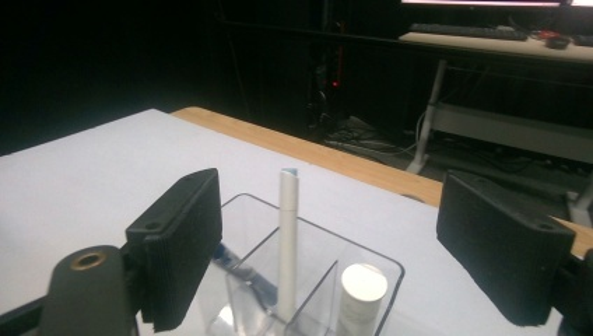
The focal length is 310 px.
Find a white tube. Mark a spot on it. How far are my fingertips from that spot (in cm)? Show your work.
Where the fingertips would meet: pixel (320, 185), depth ≈ 11.2 cm
White tube: pixel (362, 277), depth ≈ 18.0 cm
Forward = object depth - fingertip depth = 18.0 - 11.2 = 6.8 cm
Right of the fingertips ≈ 3.1 cm
Down from the fingertips ≈ 5.9 cm
Total distance = sqrt(forward^2 + right^2 + down^2) = sqrt(6.8^2 + 3.1^2 + 5.9^2) = 9.5 cm
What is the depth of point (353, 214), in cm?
37.0
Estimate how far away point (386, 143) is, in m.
2.038
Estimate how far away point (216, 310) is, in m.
0.209
